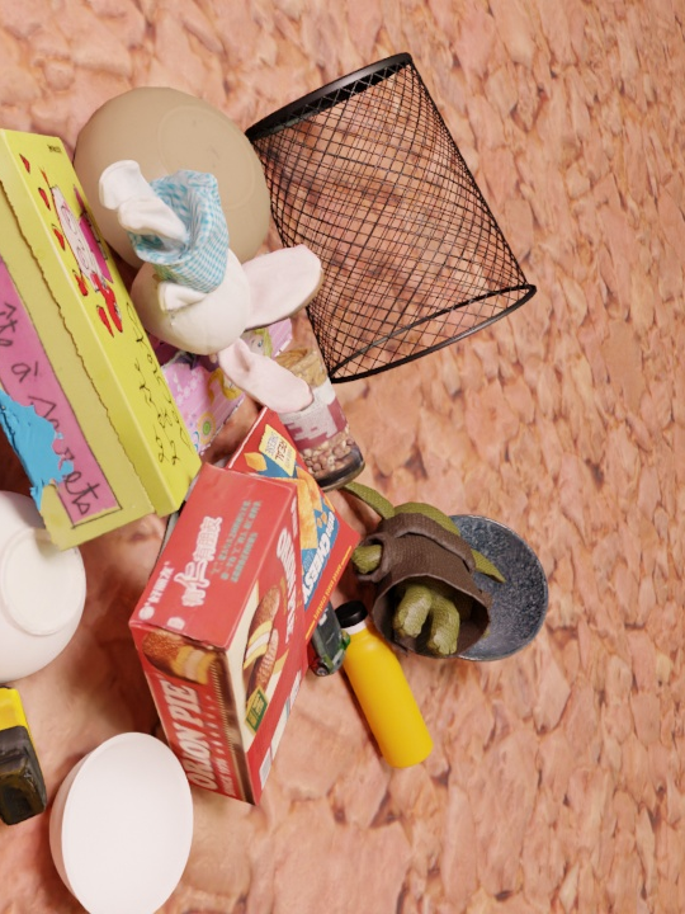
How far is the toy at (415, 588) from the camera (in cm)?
95.9
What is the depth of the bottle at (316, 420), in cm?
91.8
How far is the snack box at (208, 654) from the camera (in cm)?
72.3
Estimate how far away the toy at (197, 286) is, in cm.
73.0
